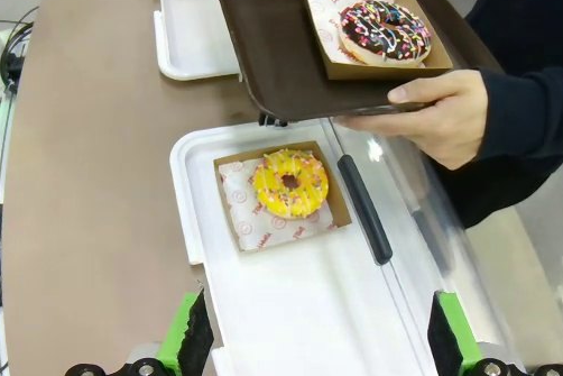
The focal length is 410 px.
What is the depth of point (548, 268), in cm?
164.3
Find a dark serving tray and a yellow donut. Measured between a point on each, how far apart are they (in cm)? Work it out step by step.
Dark serving tray: pixel (267, 15), depth ~ 40.0 cm
Yellow donut: pixel (289, 180), depth ~ 50.6 cm
Gap across the image ~ 17.4 cm
Depth gap = 50.6 - 40.0 = 10.6 cm
Total distance = sqrt(gap across the image**2 + depth gap**2) = sqrt(17.4**2 + 10.6**2) = 20.4 cm
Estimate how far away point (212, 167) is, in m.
0.517
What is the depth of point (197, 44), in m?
0.635
